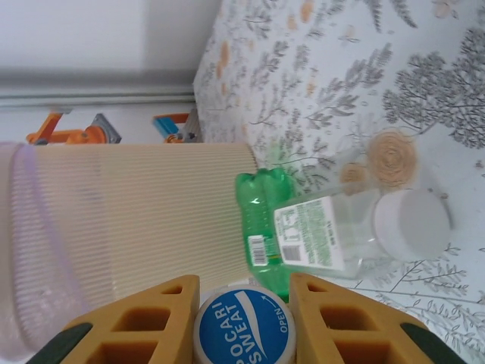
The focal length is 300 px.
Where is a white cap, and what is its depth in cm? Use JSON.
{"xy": [411, 221], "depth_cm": 16.0}
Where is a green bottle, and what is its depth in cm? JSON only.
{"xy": [261, 191], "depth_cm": 31.4}
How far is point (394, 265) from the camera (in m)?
0.21
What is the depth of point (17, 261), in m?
0.28
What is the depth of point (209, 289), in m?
0.37
